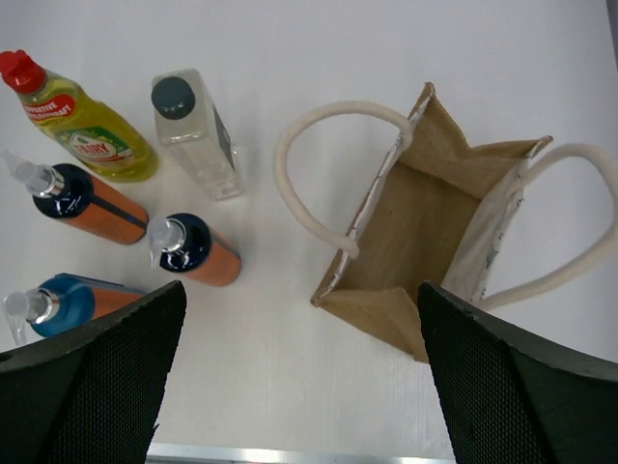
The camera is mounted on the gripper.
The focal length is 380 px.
The front-to-back separation from the red cap at (21, 72) back to the canvas bag at (426, 236) is 0.149m.
The depth of the dark cap at (174, 98) is 0.323m.
The estimated depth of the spot at (216, 29) from the camera is 0.551m.
The range from the camera to the spot at (453, 314) is 0.114m.
Along the camera's viewing axis, the spot at (136, 279) is 0.467m out.
Measured in 3D, the distance from the red cap at (21, 72) to the canvas bag at (426, 236) is 0.435m.
The 3D distance between the dark cap at (174, 98) and the spot at (136, 279) comes to 0.246m.
Between the spot at (58, 33) and the spot at (413, 433), the one closer to the camera is the spot at (413, 433).
